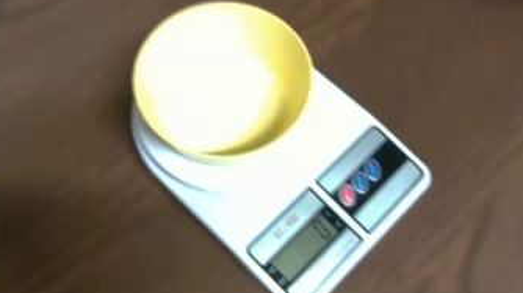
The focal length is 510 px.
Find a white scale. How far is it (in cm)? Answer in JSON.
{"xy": [301, 206], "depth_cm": 37.0}
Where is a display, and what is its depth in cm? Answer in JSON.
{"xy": [315, 237], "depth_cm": 36.5}
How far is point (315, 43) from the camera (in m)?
0.446
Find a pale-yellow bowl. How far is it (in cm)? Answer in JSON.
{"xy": [224, 66], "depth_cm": 37.9}
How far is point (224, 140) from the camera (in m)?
0.370
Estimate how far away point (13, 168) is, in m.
0.406
